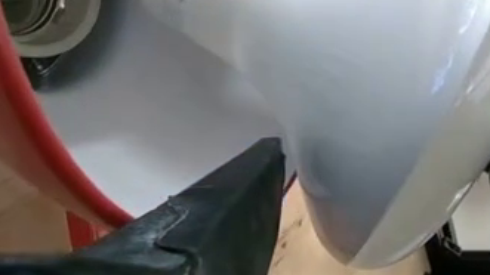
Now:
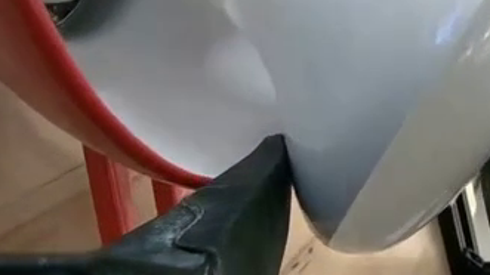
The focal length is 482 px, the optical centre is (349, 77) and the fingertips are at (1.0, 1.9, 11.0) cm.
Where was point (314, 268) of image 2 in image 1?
[289, 259]
